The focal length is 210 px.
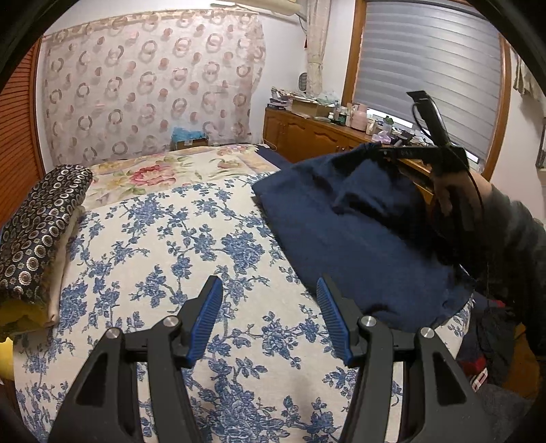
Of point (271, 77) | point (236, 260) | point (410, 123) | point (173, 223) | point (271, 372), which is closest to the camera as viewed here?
point (271, 372)

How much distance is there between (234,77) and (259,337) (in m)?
2.231

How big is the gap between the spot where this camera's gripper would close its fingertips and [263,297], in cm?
8.8

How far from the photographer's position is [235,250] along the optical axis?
0.259 metres

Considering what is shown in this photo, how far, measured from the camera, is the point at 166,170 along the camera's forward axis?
3.471ft

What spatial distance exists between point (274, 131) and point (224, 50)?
1066mm

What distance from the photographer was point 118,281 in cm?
19.0

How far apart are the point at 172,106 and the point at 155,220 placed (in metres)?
1.885

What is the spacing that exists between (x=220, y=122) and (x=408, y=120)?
1791 mm

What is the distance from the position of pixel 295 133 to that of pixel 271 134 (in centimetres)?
42.8

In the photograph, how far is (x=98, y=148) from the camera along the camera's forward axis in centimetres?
136.2

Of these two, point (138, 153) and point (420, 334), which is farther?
point (138, 153)

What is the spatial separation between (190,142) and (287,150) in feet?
3.120

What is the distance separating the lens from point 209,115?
1.828m

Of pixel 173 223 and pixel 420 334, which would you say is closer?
pixel 420 334

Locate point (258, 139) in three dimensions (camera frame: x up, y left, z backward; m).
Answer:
(1.023, 0.143, -2.308)

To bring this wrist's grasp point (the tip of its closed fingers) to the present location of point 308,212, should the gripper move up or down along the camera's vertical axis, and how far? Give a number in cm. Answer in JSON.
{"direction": "up", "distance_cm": 5.6}

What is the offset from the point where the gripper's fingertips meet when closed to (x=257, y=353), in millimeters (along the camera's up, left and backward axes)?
(-77, 11, -30)

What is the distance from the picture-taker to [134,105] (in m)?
1.365

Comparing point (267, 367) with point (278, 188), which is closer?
point (267, 367)

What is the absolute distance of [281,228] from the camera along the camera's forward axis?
0.291 meters

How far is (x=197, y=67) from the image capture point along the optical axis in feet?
4.820

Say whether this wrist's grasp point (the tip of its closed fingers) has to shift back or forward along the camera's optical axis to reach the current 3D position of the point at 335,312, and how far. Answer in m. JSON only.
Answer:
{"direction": "back", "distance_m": 0.048}

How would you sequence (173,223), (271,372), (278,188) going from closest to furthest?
(271,372) → (173,223) → (278,188)

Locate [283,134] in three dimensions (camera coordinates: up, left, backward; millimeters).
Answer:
(953, -127, -2016)

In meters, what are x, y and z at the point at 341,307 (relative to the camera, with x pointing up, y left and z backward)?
(-0.036, -0.032, -0.085)

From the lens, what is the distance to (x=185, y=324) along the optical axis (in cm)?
7.3
